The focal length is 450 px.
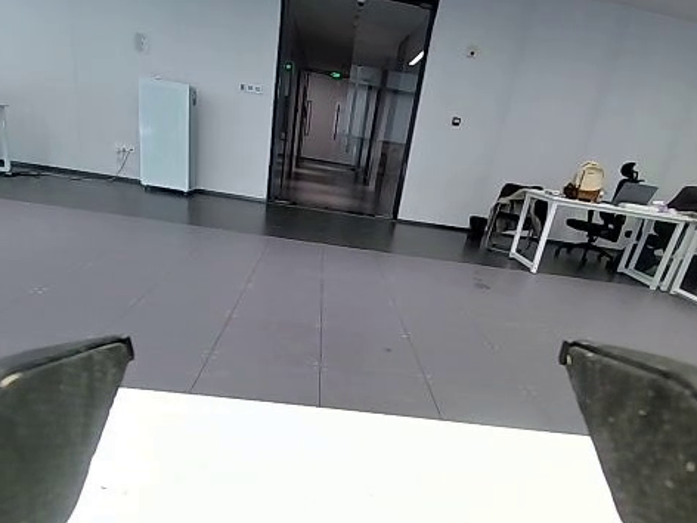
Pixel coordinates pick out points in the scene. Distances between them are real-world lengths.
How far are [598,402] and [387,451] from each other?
12.55 inches

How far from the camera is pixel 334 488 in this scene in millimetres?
319

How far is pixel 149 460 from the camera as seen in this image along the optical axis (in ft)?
1.043

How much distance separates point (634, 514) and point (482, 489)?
0.309 metres

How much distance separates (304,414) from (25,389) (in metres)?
0.362

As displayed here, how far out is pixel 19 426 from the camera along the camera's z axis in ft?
0.208

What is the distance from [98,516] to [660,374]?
319 millimetres

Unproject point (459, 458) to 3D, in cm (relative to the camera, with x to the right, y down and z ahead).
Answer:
(9.8, 17.3, 37.4)

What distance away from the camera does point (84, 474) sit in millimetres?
80

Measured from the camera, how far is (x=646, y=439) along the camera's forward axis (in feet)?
0.229

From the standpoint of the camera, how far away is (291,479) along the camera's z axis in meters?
0.321

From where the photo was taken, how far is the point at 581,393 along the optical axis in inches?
3.46

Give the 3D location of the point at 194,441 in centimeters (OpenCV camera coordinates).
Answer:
(-12.4, 14.4, 34.5)

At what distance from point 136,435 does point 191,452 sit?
0.049 m

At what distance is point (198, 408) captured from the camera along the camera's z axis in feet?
1.271

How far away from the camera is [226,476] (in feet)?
1.033

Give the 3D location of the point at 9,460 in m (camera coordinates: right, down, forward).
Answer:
(-0.048, 0.028, 0.061)

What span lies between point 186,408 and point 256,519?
13.8cm
